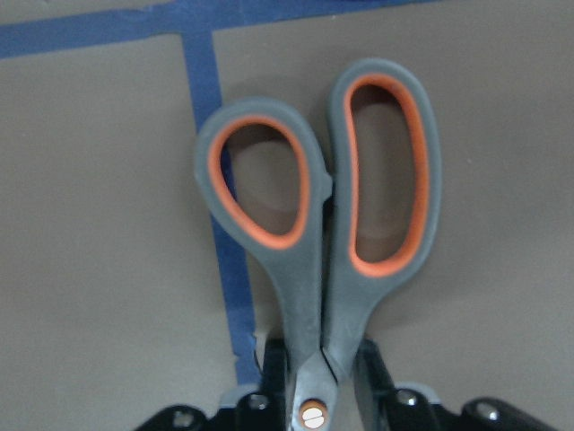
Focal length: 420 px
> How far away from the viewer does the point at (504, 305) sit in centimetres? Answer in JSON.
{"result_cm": 15.0}
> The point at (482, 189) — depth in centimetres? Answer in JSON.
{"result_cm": 14.3}
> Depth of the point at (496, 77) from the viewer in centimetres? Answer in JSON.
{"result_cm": 13.6}
